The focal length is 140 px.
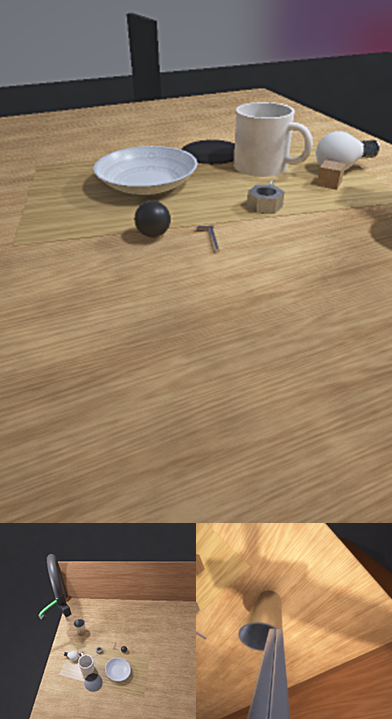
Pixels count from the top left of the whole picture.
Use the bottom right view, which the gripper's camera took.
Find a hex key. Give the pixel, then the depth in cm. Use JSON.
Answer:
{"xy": [196, 632], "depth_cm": 35.6}

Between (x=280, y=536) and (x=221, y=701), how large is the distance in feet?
2.836

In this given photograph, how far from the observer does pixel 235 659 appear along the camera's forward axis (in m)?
0.459

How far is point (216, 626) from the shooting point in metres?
0.347

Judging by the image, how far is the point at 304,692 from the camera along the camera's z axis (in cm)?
54.7

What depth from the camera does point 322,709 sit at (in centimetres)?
46.3

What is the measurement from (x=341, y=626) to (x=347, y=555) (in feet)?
0.586

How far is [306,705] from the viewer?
20.29 inches

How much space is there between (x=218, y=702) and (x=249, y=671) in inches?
16.97

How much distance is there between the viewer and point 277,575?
9.75 inches

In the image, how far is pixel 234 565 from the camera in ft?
0.758

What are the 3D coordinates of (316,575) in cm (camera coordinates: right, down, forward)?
(4.1, -8.7, 24.9)

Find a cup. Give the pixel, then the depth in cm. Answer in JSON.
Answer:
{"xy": [263, 615], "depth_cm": 20.3}

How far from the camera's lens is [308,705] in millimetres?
509

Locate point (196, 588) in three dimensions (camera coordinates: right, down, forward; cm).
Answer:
(-20.4, -6.9, 26.4)
